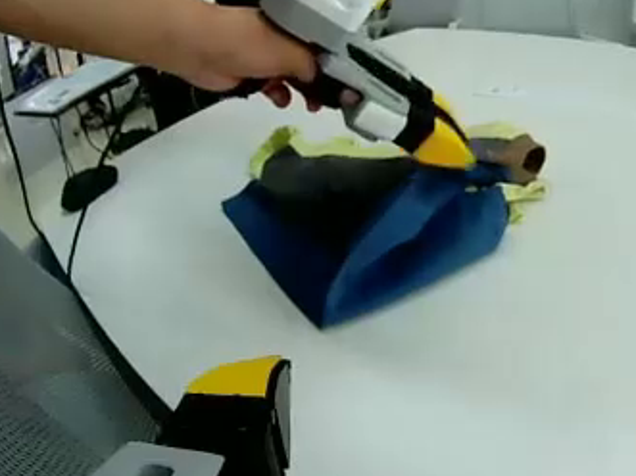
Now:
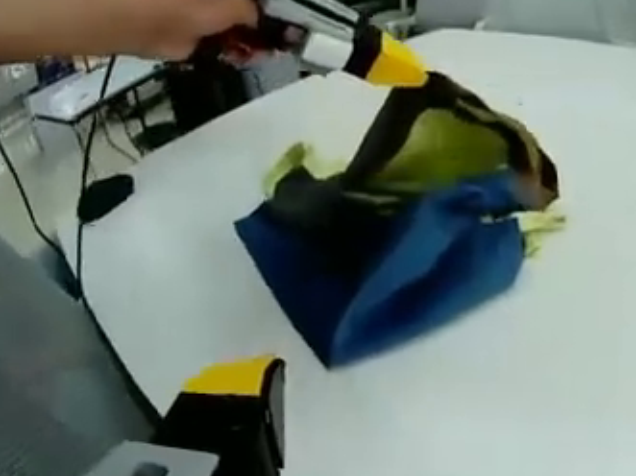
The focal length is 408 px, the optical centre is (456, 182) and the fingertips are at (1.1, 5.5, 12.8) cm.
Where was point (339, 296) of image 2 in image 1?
[329, 263]
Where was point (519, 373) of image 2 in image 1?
[510, 329]
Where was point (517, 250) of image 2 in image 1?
[502, 216]
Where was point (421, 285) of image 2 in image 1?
[410, 247]
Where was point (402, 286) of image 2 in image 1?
[391, 249]
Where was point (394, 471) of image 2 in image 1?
[390, 436]
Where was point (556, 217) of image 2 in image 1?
[537, 188]
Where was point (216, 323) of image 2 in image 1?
[207, 298]
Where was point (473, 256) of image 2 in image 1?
[459, 221]
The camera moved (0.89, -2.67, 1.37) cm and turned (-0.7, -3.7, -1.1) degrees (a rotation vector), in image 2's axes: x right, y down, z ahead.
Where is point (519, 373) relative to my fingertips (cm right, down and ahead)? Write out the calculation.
In image 1: (510, 329)
Lens distortion: too large to triangulate
Depth ≈ 22.8 cm
Right of the camera ≈ 3.9 cm
Down from the camera ≈ 11.7 cm
Offset = (right, down, depth) - fingertips = (3.9, 11.7, 22.8) - (1.1, 5.5, 12.8) = (2.8, 6.2, 10.0) cm
Would closing now pinch that exact spot? no
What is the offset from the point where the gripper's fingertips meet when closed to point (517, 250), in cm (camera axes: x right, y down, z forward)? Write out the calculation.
In image 1: (502, 216)
Lens distortion: small
Corrected for the turn = (502, 216) rotated by (0.7, 3.7, 1.1) degrees = (528, 212)
Shift in y = 212 - 250 = -38 px
Pixels from centre = 212 - 182 = 30 px
Depth = (focal length * move down - pixels from centre * move ahead) / shift = (408 * (-2.67) - 30 * 1.37) / (-38) = (-1089.36 - 41.1) / (-38) = -1130.46 / (-38) = 29.7 cm
Right of the camera ≈ 4.6 cm
Down from the camera ≈ 5.1 cm
Offset = (right, down, depth) - fingertips = (4.6, 5.1, 29.7) - (1.1, 5.5, 12.8) = (3.5, -0.4, 16.9) cm
Would closing now pinch that exact spot? no
